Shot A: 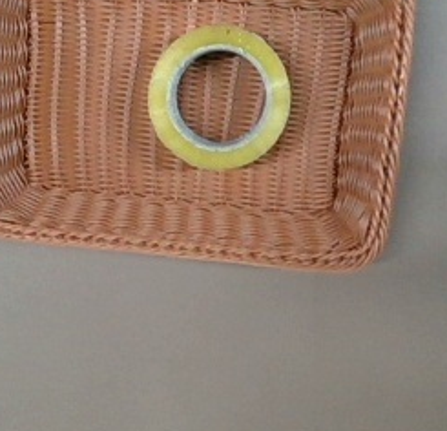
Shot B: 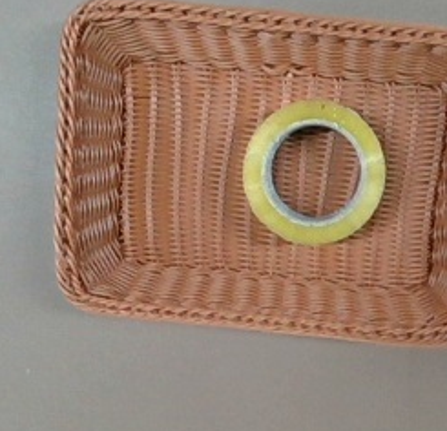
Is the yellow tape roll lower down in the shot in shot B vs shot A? yes
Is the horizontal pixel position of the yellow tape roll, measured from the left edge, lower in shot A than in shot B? yes
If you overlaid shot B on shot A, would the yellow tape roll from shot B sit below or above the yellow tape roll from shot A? below
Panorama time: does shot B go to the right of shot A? no
